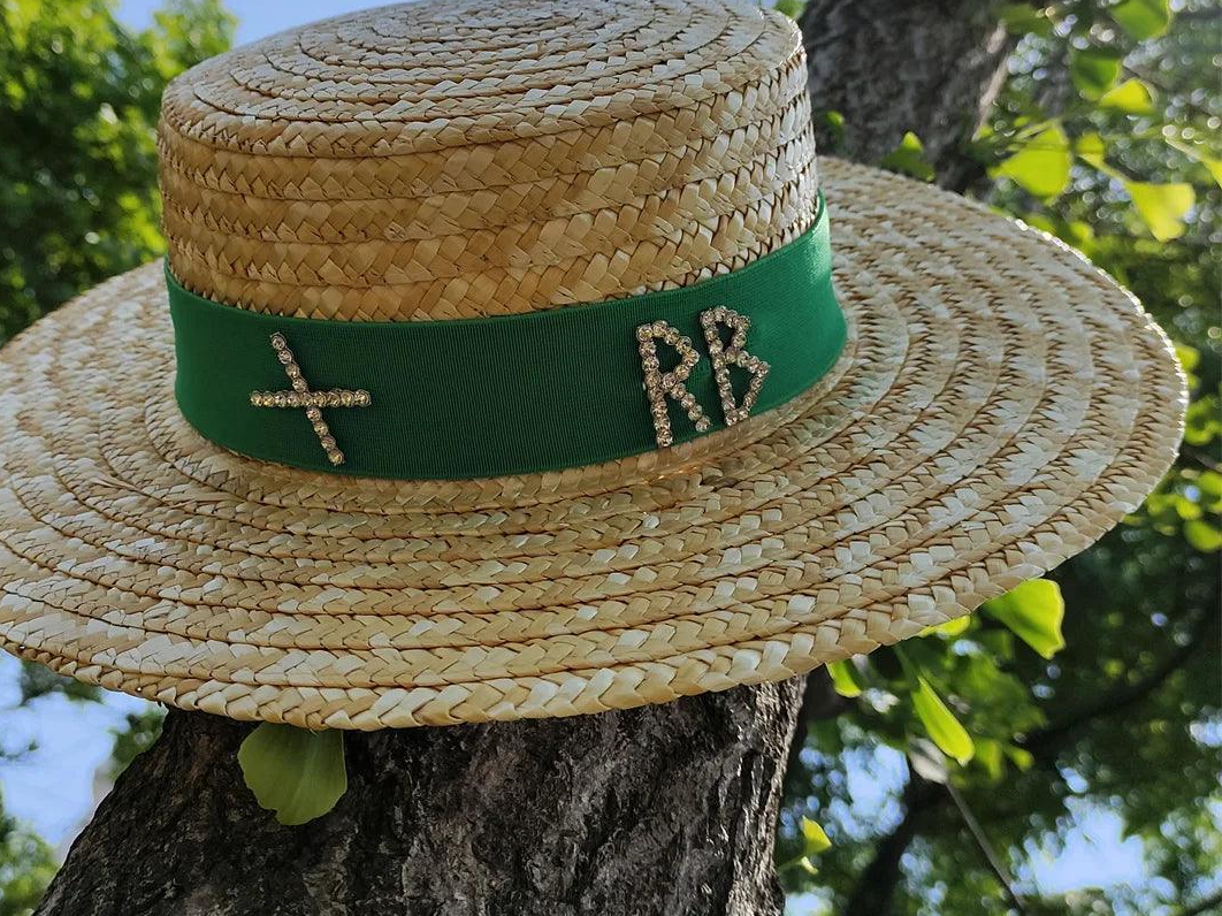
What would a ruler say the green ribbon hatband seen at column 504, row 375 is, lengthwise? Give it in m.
0.175 m
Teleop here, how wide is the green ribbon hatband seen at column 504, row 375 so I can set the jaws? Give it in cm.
3.9 cm
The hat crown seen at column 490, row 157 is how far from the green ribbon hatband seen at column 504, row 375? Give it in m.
0.056 m
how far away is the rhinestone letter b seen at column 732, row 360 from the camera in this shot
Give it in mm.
469 mm
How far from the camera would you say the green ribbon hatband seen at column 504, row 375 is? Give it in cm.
45.2 cm
